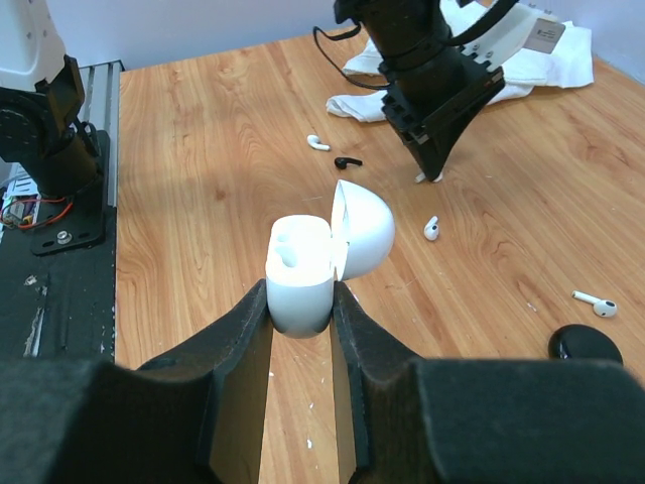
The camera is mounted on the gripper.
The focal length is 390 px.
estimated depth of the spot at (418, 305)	34 cm
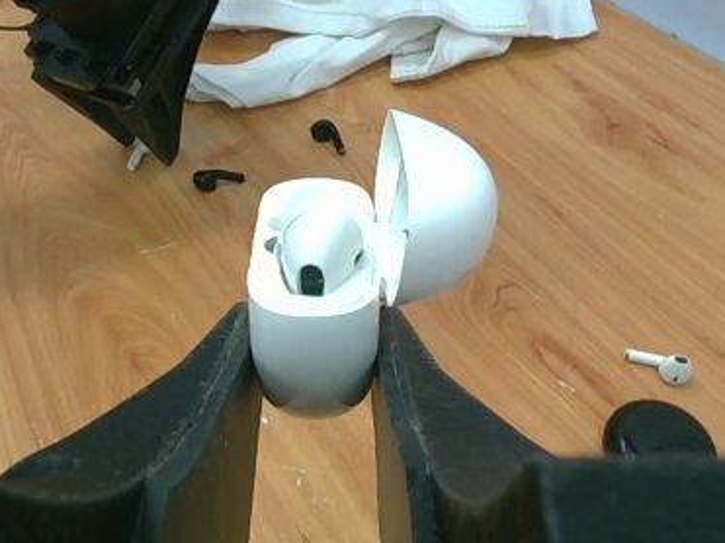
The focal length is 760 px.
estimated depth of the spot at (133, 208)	46 cm
